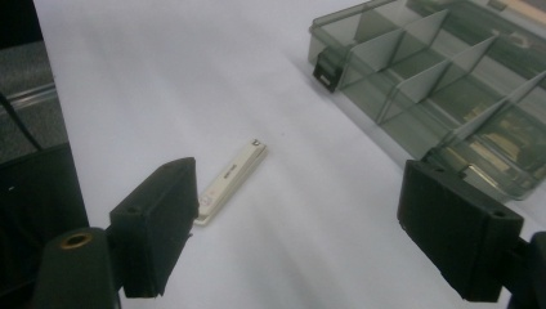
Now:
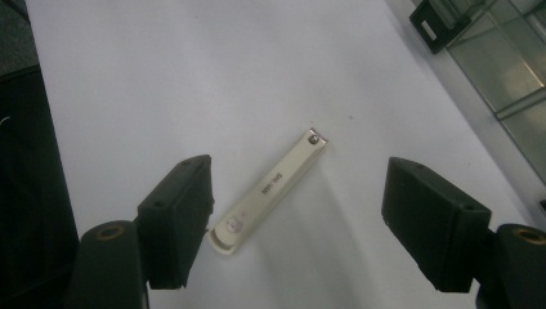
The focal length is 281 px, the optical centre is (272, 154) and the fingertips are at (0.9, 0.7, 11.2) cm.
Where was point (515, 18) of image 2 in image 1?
[373, 72]
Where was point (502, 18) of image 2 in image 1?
[364, 71]
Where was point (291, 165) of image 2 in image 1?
[242, 159]
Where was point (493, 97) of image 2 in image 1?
[374, 114]
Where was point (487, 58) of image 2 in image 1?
[369, 94]
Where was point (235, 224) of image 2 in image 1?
[206, 200]
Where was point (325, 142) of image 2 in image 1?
[264, 145]
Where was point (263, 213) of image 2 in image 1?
[226, 191]
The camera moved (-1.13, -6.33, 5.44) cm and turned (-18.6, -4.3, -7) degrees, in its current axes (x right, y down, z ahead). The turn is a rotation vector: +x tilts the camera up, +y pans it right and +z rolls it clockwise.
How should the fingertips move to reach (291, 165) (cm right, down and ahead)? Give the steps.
Match in image 1: (242, 159)
Lens distortion: small
Corrected for the turn = (242, 159) rotated by (18.6, 4.3, 7) degrees = (268, 63)
Disparity in y = 63 − 165 = -102 px
Pixels from centre = 63 − 154 = -91 px
Depth = (focal length × move down − pixels from centre × move ahead) / disparity = (281 × (-6.33) − (-91) × 5.44) / (-102) = (-1778.73 − (-495.04)) / (-102) = -1283.69 / (-102) = 12.6 cm
Right of the camera = (x − centre x) × depth / focal length = (291 − 272) × 12.6 / 281 = 0.9 cm
Down from the camera = (y − centre y) × depth / focal length = (165 − 154) × 12.6 / 281 = 0.5 cm
From the fingertips = (right, down, depth) − fingertips = (0.9, 0.5, 12.6) − (0.9, 0.7, 11.2) = (0.0, -0.2, 1.4) cm
Between the fingers? maybe
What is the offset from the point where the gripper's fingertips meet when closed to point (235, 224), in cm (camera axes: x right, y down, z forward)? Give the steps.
Match in image 1: (206, 200)
Lens distortion: small
Corrected for the turn = (206, 200) rotated by (18.6, 4.3, 7) degrees = (228, 101)
Disparity in y = 101 − 224 = -123 px
Pixels from centre = 101 − 154 = -53 px
Depth = (focal length × move down − pixels from centre × move ahead) / disparity = (281 × (-6.33) − (-53) × 5.44) / (-123) = (-1778.73 − (-288.32)) / (-123) = -1490.41 / (-123) = 12.1 cm
Right of the camera = (x − centre x) × depth / focal length = (235 − 272) × 12.1 / 281 = -1.6 cm
Down from the camera = (y − centre y) × depth / focal length = (224 − 154) × 12.1 / 281 = 3.0 cm
From the fingertips = (right, down, depth) − fingertips = (-1.6, 3.0, 12.1) − (0.9, 0.7, 11.2) = (-2.5, 2.3, 0.9) cm
Between the fingers? no
